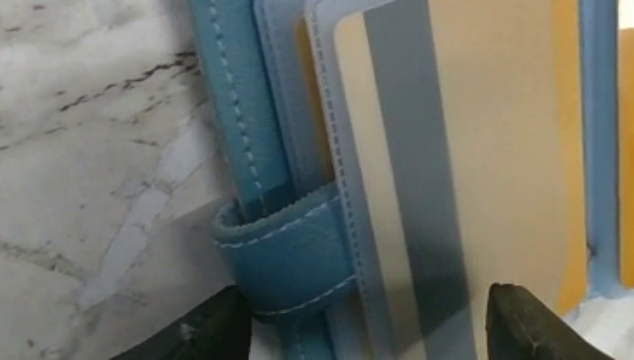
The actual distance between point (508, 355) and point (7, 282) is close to 8.6 centimetres.
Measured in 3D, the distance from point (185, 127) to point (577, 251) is 9.2 centimetres.
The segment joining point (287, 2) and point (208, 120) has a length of 2.7 centimetres.
